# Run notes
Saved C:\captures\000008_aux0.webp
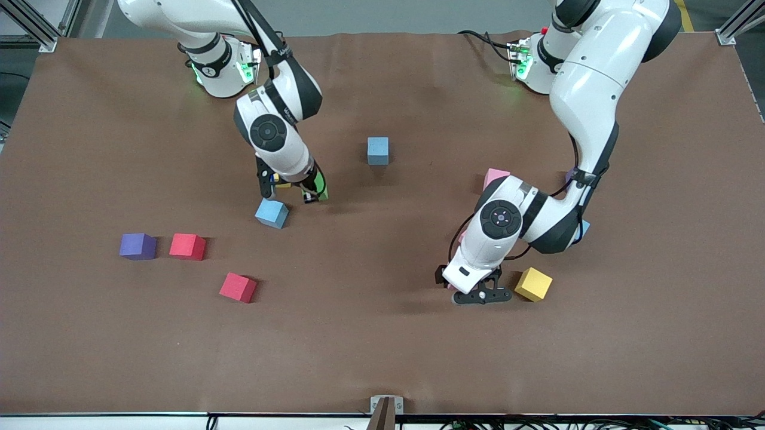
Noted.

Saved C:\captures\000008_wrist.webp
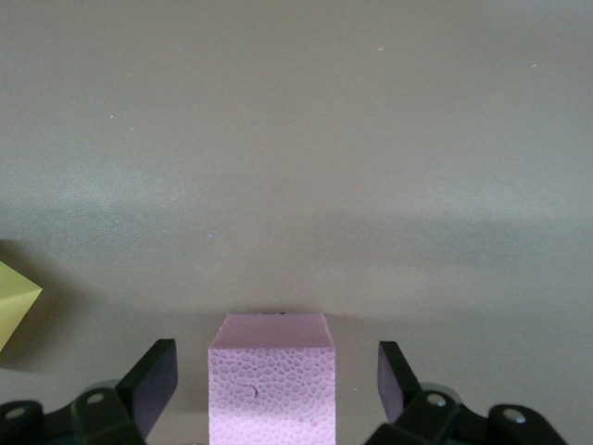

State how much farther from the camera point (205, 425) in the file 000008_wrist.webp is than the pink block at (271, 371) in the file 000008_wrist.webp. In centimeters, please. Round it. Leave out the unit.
6
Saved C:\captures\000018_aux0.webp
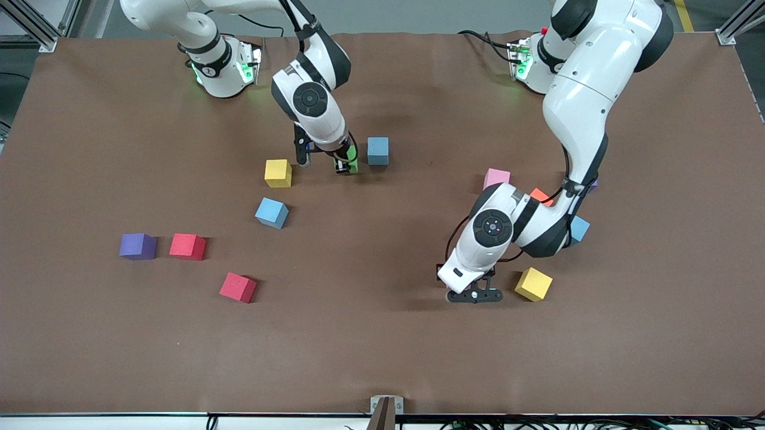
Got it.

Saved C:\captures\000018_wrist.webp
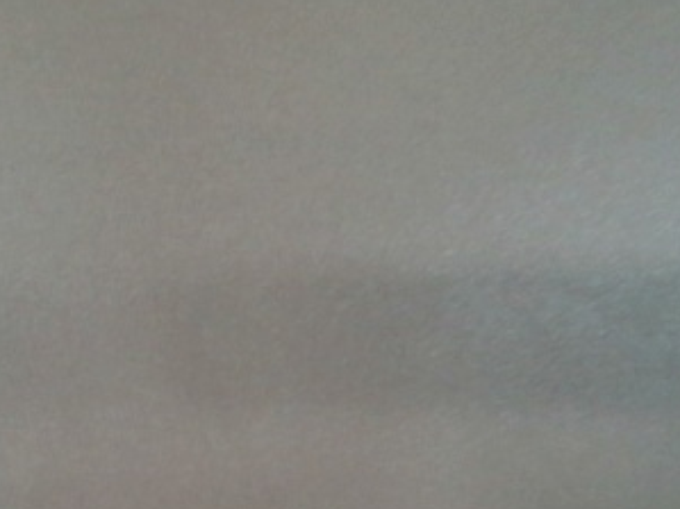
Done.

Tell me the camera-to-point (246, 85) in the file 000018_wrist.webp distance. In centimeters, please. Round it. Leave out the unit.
18
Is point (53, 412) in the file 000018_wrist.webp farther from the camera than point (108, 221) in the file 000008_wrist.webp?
no
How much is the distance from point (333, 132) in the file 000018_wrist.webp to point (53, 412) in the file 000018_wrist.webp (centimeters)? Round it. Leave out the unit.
8
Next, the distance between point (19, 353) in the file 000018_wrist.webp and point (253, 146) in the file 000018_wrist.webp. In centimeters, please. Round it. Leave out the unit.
6
